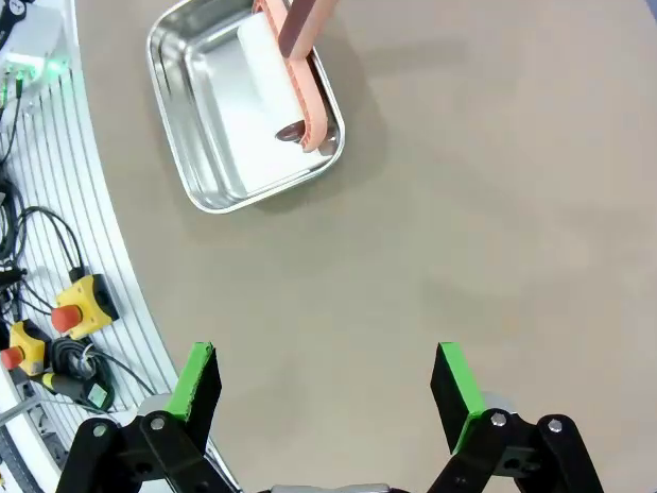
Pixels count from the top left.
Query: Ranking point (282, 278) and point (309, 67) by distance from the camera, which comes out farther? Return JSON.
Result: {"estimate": "point (282, 278)"}
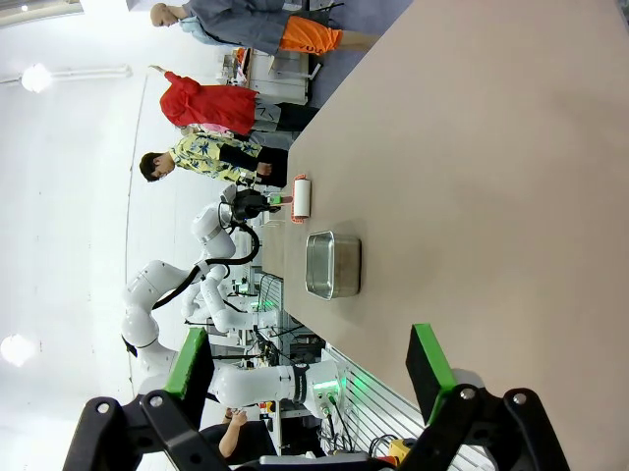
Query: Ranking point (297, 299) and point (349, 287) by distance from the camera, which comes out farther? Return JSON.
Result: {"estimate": "point (297, 299)"}
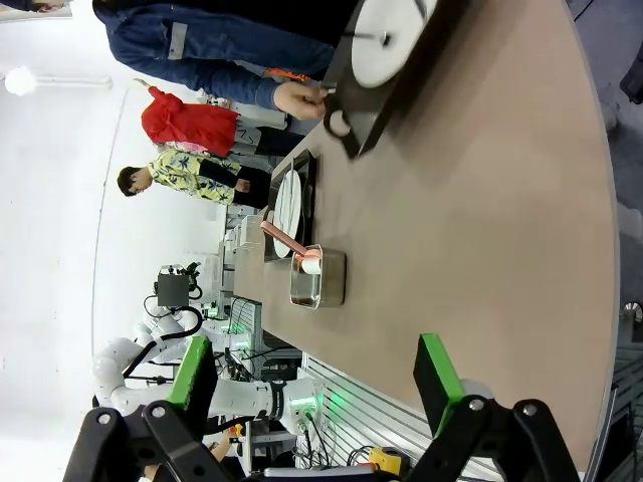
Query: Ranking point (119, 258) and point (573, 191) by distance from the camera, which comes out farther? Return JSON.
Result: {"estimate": "point (119, 258)"}
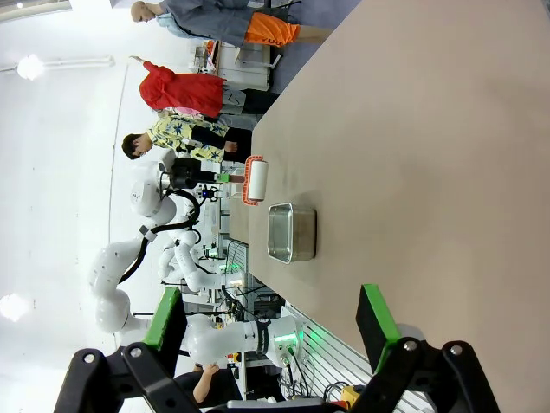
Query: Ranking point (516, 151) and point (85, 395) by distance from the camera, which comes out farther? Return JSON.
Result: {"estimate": "point (516, 151)"}
